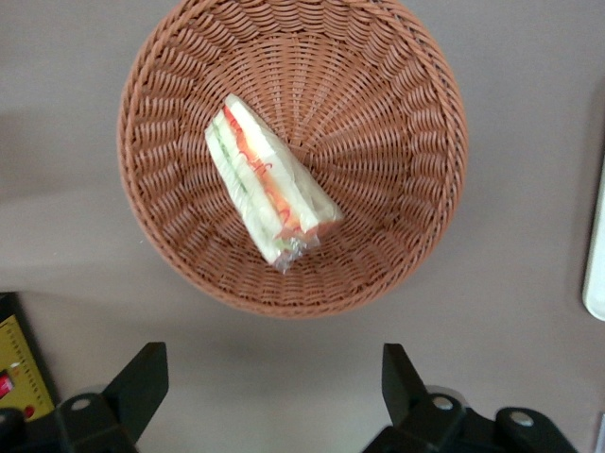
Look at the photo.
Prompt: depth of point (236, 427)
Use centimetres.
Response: 49.2 centimetres

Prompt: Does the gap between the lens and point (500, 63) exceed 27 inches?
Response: Nope

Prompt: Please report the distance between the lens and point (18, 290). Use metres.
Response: 0.431 metres

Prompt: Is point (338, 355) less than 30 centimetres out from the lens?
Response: Nope

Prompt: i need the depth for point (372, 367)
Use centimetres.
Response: 44.5 centimetres

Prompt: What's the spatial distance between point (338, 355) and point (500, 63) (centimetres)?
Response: 34.7 centimetres

